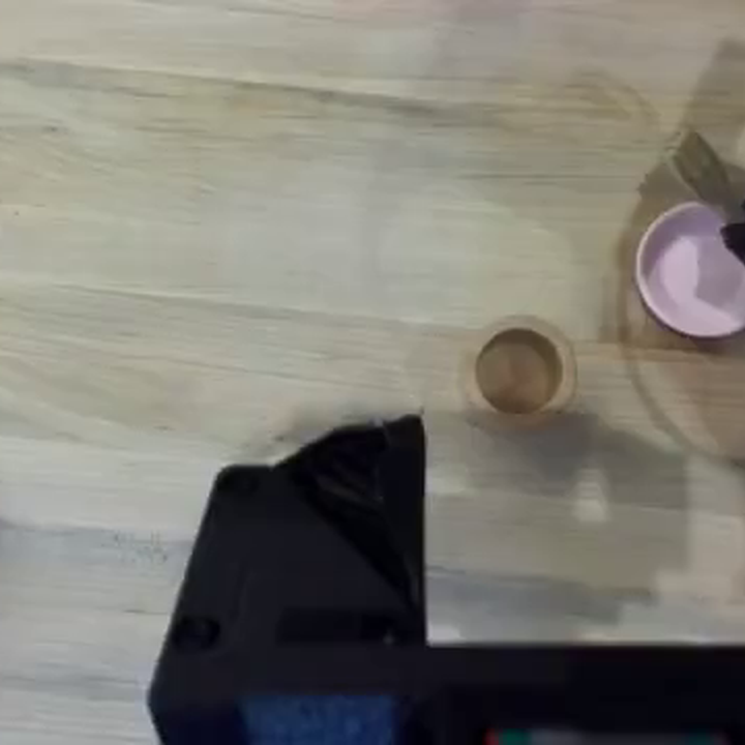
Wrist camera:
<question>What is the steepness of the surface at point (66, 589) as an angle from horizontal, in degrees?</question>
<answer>0 degrees</answer>
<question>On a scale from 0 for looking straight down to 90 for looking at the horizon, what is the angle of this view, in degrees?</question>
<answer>8 degrees</answer>
